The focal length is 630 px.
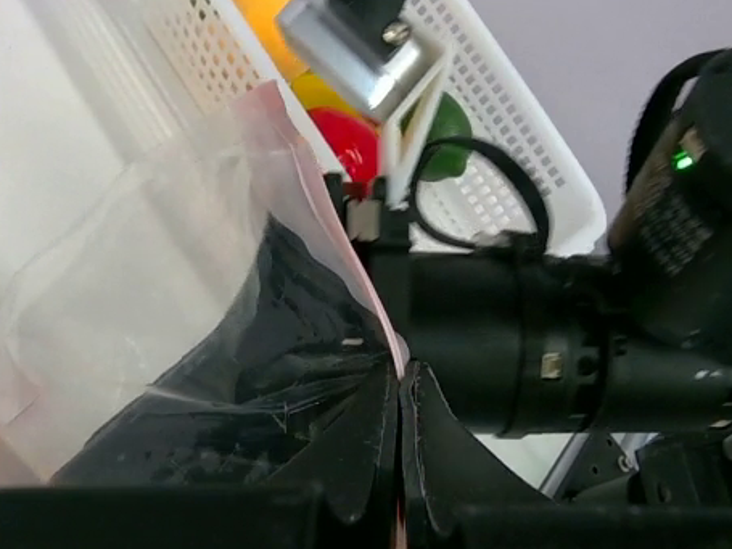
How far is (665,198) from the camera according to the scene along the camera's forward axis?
132 millimetres

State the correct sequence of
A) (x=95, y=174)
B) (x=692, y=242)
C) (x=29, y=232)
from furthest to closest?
(x=95, y=174)
(x=29, y=232)
(x=692, y=242)

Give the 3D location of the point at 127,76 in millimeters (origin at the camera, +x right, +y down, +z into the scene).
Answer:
(-154, -128, 417)

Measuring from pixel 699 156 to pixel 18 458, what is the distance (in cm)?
29.1

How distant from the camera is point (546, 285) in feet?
0.568

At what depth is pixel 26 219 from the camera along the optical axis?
1.098 feet

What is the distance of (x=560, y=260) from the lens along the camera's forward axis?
0.181 m

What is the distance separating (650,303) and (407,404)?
72 millimetres

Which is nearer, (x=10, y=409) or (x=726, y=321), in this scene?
(x=726, y=321)

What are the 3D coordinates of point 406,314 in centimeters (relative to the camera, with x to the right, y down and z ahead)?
(1.0, 1.0, 15.8)

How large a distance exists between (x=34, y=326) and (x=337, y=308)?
0.224 m

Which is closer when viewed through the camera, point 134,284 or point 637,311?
point 637,311

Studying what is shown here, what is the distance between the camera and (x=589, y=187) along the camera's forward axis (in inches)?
19.84

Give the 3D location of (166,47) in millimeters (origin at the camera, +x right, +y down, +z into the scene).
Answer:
(-133, -151, 430)

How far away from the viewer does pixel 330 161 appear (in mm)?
333

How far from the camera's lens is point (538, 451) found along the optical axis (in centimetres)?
48.0

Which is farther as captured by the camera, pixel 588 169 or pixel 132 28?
pixel 588 169

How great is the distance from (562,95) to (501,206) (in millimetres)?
192

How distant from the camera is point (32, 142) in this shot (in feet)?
1.171

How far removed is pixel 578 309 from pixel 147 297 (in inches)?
9.78

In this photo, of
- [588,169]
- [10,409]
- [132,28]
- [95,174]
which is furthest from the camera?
[588,169]

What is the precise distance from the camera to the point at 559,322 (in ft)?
0.553
